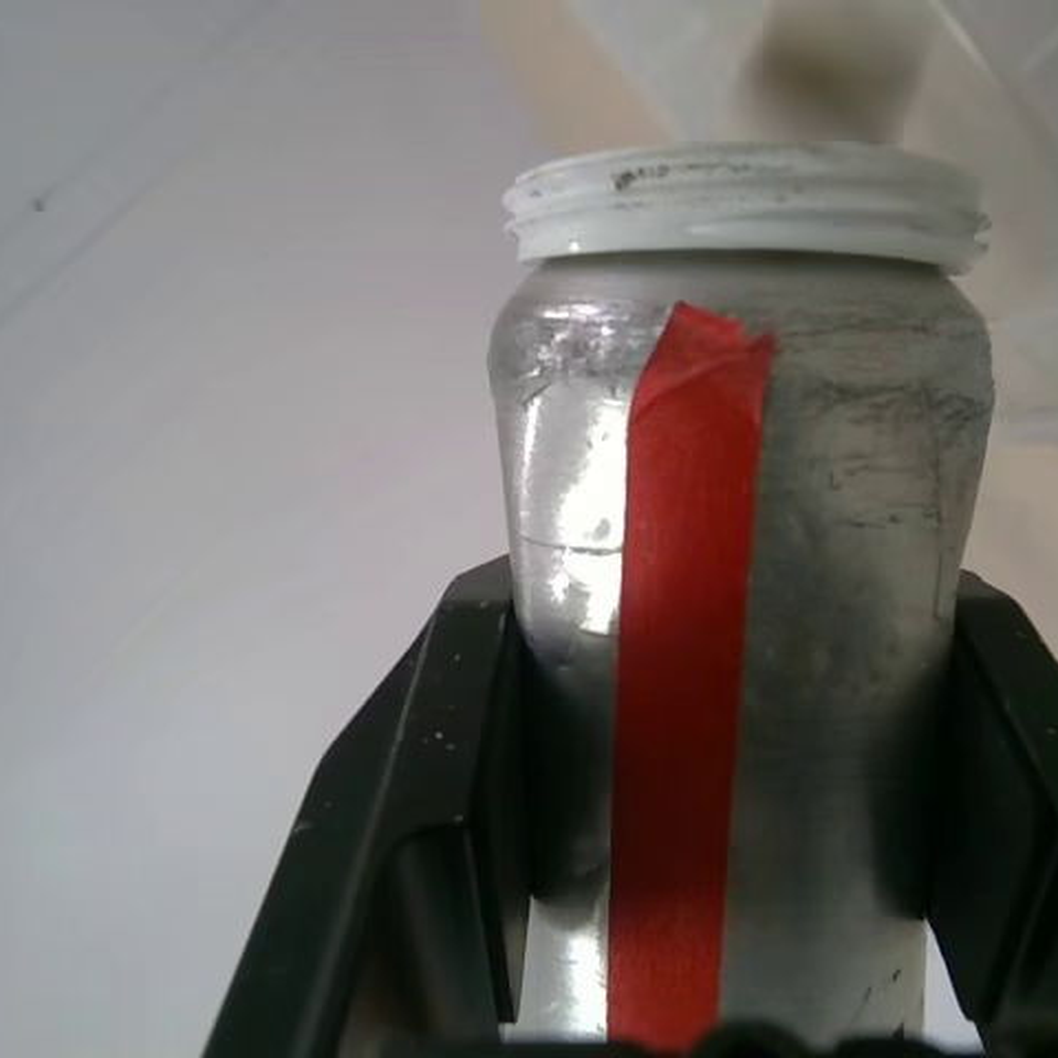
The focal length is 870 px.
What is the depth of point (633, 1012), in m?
0.07
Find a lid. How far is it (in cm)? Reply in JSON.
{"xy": [869, 199], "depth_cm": 6.3}
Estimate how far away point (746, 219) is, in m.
0.06
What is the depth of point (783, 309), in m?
0.06
